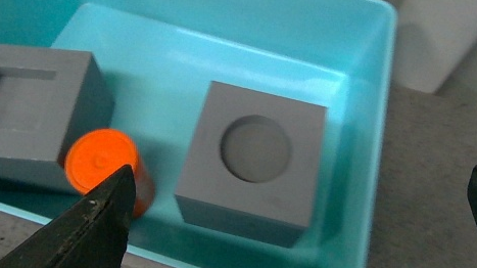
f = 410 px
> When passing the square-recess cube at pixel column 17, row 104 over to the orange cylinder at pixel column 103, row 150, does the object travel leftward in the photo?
no
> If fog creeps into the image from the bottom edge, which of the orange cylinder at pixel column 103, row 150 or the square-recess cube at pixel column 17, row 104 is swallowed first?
the orange cylinder
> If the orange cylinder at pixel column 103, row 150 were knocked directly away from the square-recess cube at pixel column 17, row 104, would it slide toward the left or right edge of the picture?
right
